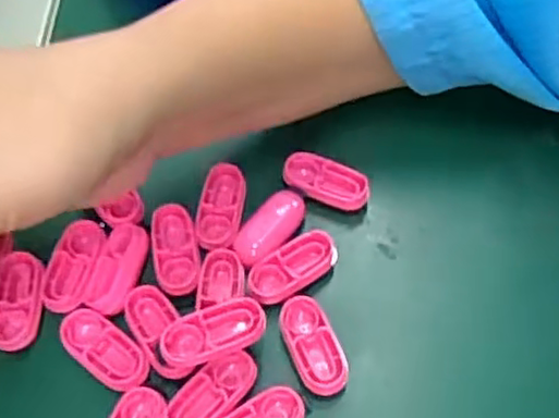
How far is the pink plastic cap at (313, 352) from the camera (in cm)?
24.2
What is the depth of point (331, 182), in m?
0.273
